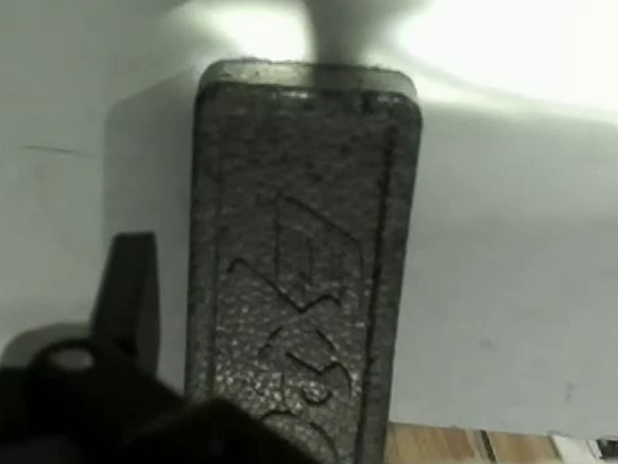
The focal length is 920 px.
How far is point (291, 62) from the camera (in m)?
0.221
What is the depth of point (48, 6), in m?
0.226
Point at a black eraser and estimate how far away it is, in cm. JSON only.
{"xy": [298, 220], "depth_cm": 20.8}
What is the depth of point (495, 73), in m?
0.218
